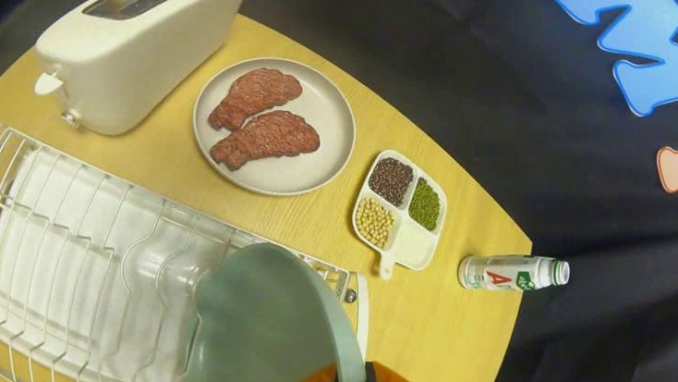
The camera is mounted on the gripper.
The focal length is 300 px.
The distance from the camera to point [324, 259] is 36.4 centimeters.
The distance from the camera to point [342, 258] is 37.7 centimeters.
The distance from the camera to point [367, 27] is 43.8 centimeters.
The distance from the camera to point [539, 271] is 34.7 centimeters.
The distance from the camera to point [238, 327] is 20.7 centimeters.
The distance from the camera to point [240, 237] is 31.2 centimeters.
